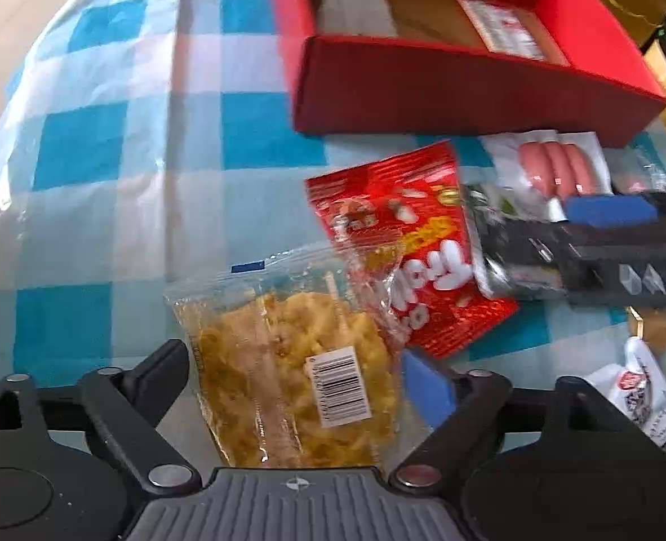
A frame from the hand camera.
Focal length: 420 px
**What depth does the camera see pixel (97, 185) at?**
about 0.192 m

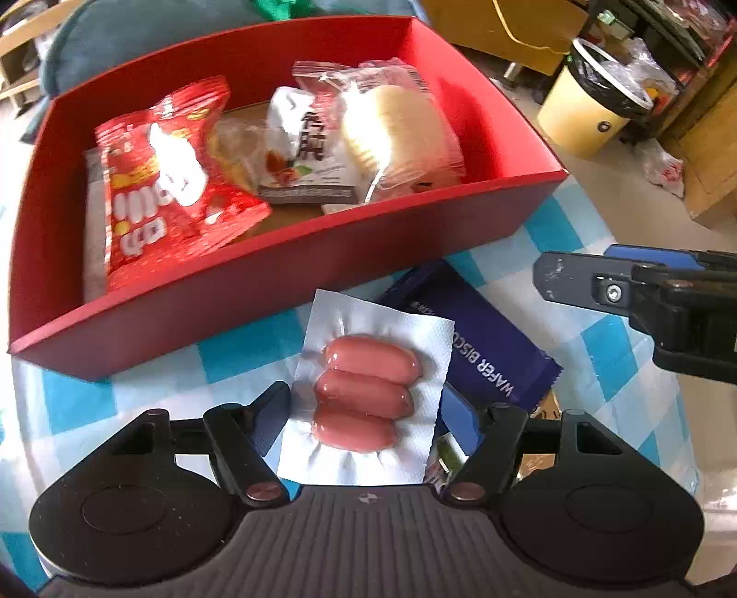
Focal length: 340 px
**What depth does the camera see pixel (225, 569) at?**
about 0.039 m

